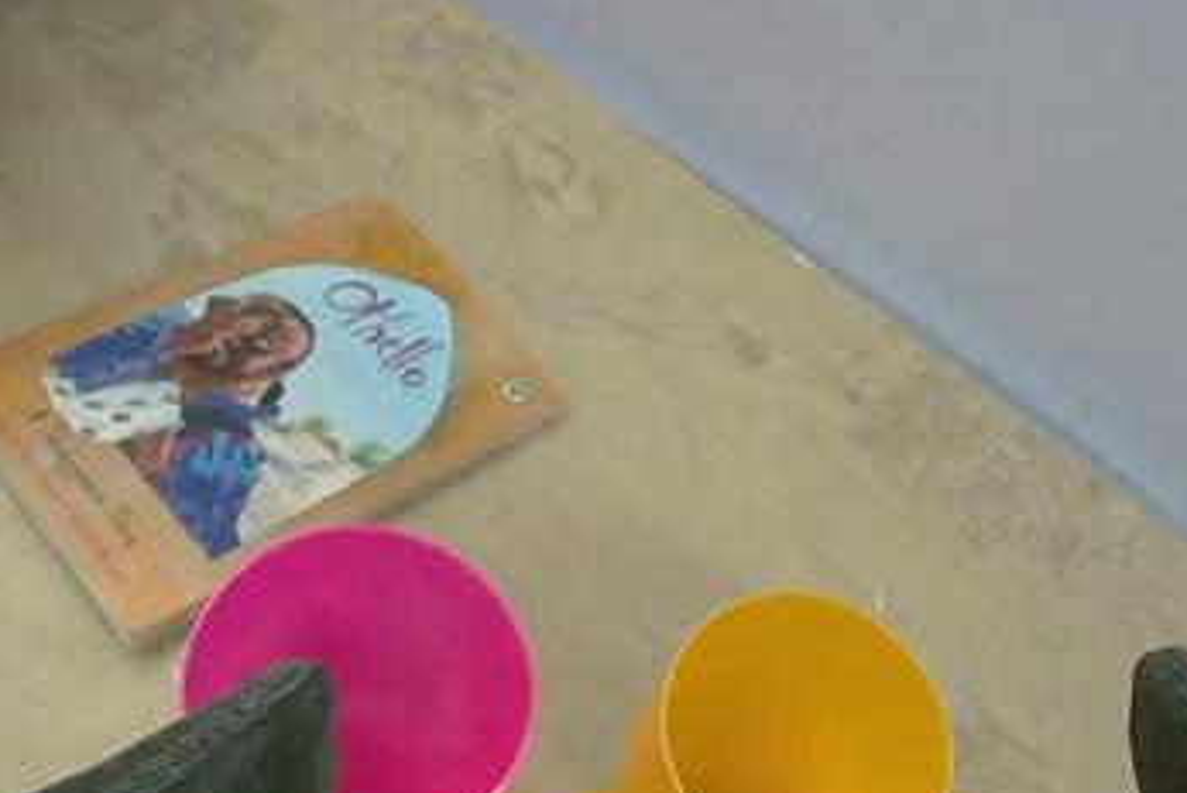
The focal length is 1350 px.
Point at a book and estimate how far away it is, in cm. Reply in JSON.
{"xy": [289, 386], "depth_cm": 52.7}
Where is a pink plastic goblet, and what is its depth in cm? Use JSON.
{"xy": [420, 643], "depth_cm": 36.9}
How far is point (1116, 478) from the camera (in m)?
0.676
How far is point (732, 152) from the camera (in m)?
0.669
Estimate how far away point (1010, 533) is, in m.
0.633
